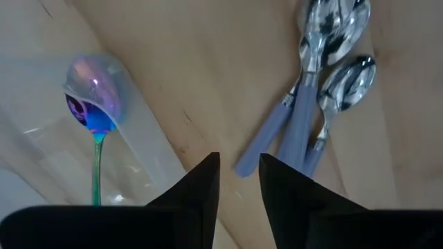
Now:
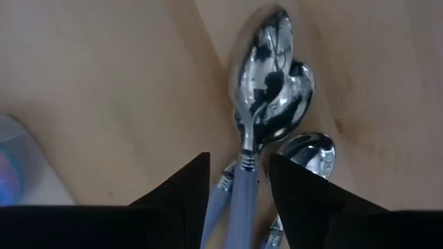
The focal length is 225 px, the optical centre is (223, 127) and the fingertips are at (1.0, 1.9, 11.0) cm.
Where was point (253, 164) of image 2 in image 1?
[314, 82]
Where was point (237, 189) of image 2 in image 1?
[299, 103]
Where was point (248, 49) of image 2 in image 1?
out of view
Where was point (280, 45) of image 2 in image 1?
out of view
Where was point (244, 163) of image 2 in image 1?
[308, 81]
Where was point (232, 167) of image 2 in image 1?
[296, 87]
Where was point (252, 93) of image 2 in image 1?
[318, 26]
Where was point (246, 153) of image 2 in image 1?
[310, 73]
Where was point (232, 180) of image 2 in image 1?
[295, 97]
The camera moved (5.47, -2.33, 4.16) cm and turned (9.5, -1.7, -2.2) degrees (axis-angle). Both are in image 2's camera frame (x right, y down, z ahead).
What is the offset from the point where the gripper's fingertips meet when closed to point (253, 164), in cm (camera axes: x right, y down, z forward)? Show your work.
In image 1: (314, 82)
Lens distortion: small
With the camera's turn undone = (314, 82) rotated by (-9.5, 1.7, 2.2) degrees = (321, 123)
Disparity in x = 321 - 253 = 68 px
Pixels from centre = 321 - 223 = 98 px
Depth = (focal length · move right - pixels from centre · move ahead) / disparity = (225 · 5.47 - 98 · 4.16) / 68 = (1230.75 - 407.68) / 68 = 823.07 / 68 = 12.1 cm
Right of the camera = (x - centre x) · depth / focal length = (253 - 223) · 12.1 / 225 = 1.6 cm
Down from the camera = (y - centre y) · depth / focal length = (164 - 127) · 12.1 / 225 = 2.0 cm
From the fingertips = (right, down, depth) - fingertips = (1.6, 2.0, 12.1) - (1.0, 1.9, 11.0) = (0.6, 0.1, 1.1) cm
Between the fingers? maybe
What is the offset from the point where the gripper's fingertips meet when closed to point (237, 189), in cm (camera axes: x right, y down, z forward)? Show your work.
In image 1: (299, 103)
Lens distortion: small
With the camera's turn undone = (299, 103) rotated by (-9.5, 1.7, 2.2) degrees = (306, 143)
Disparity in x = 306 - 237 = 69 px
Pixels from centre = 306 - 223 = 83 px
Depth = (focal length · move right - pixels from centre · move ahead) / disparity = (225 · 5.47 - 83 · 4.16) / 69 = (1230.75 - 345.28) / 69 = 885.47 / 69 = 12.8 cm
Right of the camera = (x - centre x) · depth / focal length = (237 - 223) · 12.8 / 225 = 0.8 cm
Down from the camera = (y - centre y) · depth / focal length = (189 - 127) · 12.8 / 225 = 3.5 cm
From the fingertips = (right, down, depth) - fingertips = (0.8, 3.5, 12.8) - (1.0, 1.9, 11.0) = (-0.2, 1.6, 1.8) cm
Between the fingers? no
